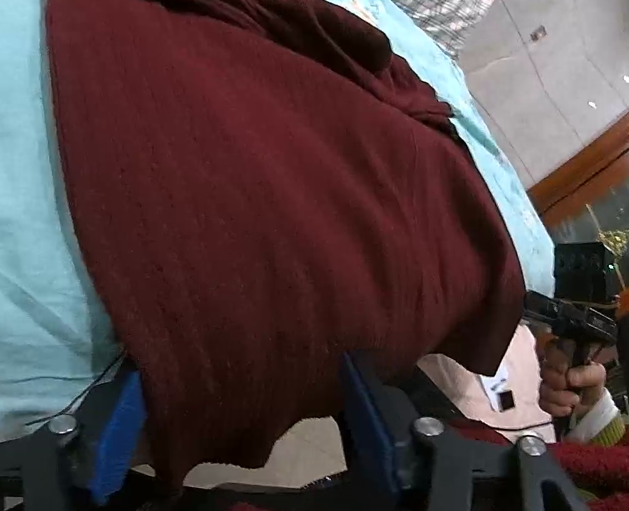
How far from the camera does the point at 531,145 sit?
1.81 m

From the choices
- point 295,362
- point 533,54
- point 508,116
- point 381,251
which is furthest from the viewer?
point 508,116

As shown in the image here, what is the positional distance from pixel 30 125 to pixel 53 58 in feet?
0.14

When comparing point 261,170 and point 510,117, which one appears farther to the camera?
point 510,117

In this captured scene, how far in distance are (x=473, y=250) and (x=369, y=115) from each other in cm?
15.1

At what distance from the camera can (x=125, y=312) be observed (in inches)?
4.06

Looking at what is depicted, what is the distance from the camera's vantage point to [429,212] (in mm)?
266

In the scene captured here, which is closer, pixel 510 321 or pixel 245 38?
pixel 245 38

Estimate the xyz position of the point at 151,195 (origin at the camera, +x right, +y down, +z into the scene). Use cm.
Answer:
(-5.7, -2.1, 12.2)

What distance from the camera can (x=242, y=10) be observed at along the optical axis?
21.7 cm

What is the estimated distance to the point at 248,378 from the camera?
132 mm

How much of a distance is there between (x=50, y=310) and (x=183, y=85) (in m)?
0.12

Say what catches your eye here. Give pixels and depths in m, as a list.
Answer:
- dark red knitted garment [257, 163]: 0.161 m

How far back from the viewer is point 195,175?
137 mm

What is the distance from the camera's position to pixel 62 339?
90 millimetres

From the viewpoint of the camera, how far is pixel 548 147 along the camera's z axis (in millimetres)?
1760

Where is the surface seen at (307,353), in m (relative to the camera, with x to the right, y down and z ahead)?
(-0.002, 0.041, 0.152)

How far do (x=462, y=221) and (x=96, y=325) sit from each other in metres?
0.29
